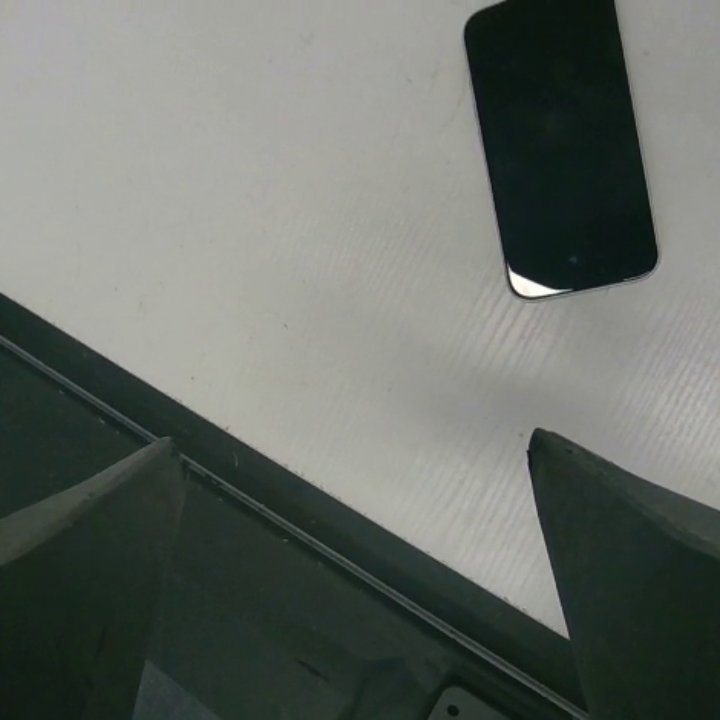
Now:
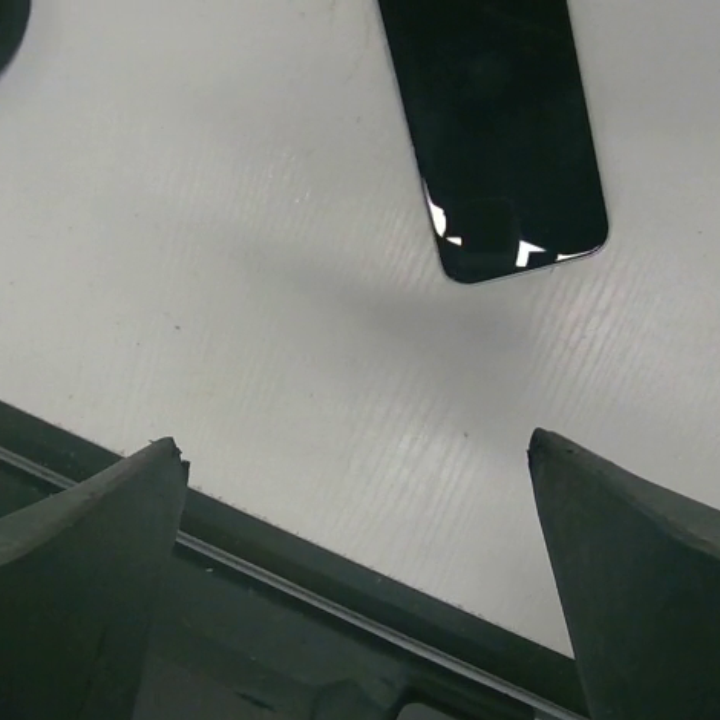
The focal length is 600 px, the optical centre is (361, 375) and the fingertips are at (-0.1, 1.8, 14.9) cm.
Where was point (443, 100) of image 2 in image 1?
[518, 149]
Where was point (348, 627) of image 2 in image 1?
[401, 609]
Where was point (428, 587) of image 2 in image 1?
[479, 578]
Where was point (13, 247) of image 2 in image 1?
[165, 254]
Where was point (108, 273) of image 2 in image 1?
[234, 279]
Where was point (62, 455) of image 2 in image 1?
[177, 430]
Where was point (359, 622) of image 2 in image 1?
[410, 608]
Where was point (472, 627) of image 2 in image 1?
[518, 625]
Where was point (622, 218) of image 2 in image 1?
[671, 248]
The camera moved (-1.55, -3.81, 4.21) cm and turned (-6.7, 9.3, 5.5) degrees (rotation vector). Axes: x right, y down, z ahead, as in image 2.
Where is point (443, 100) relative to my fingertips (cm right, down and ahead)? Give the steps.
In image 1: (518, 149)
Lens distortion: small
With the camera's turn undone = (518, 149) rotated by (6.7, -9.3, -5.5) degrees = (397, 62)
Shift in x = 397 - 443 = -46 px
Pixels from centre = 397 - 361 = 36 px
Depth = (focal length * move right - pixels from centre * move ahead) / shift = (600 * (-1.55) - 36 * 4.21) / (-46) = (-930 - 151.56) / (-46) = -1081.56 / (-46) = 23.5 cm
Right of the camera = (x - centre x) * depth / focal length = (443 - 361) * 23.5 / 600 = 3.2 cm
Down from the camera = (y - centre y) * depth / focal length = (100 - 375) * 23.5 / 600 = -10.8 cm
From the fingertips = (right, down, depth) - fingertips = (3.2, -10.8, 23.5) - (-0.1, 1.8, 14.9) = (3.3, -12.6, 8.6) cm
Is that point where the fingertips would close? no
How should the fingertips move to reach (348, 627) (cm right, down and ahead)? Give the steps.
In image 1: (401, 609)
Lens distortion: small
With the camera's turn undone = (401, 609) rotated by (6.7, -9.3, -5.5) degrees = (322, 531)
Shift in y = 531 - 627 = -96 px
Pixels from centre = 531 - 375 = 156 px
Depth = (focal length * move down - pixels from centre * move ahead) / shift = (600 * (-3.81) - 156 * 4.21) / (-96) = (-2286 - 656.76) / (-96) = -2942.76 / (-96) = 30.7 cm
Right of the camera = (x - centre x) * depth / focal length = (348 - 361) * 30.7 / 600 = -0.7 cm
Down from the camera = (y - centre y) * depth / focal length = (627 - 375) * 30.7 / 600 = 12.9 cm
From the fingertips = (right, down, depth) - fingertips = (-0.7, 12.9, 30.7) - (-0.1, 1.8, 14.9) = (-0.6, 11.1, 15.8) cm
Is that point where the fingertips would close? no
